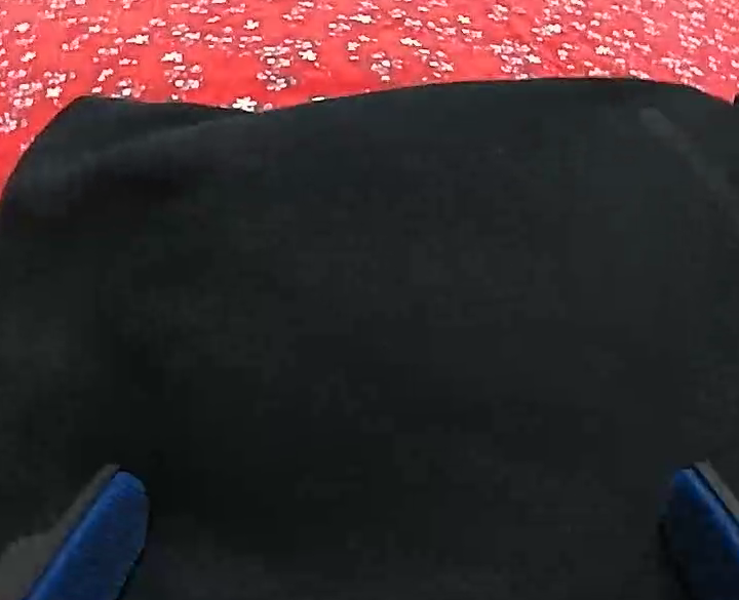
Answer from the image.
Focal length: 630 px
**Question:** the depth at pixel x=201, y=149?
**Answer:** 16.1 cm

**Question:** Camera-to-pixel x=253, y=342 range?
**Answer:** 13.2 cm

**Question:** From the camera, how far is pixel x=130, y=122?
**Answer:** 18.2 cm

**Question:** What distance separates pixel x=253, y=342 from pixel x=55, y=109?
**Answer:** 19.8 cm

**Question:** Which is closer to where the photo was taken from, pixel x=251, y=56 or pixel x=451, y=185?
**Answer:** Pixel x=451, y=185

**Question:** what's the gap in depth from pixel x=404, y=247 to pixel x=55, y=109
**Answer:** 10.9 cm

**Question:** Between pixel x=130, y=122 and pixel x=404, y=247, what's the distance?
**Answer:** 10.0 cm

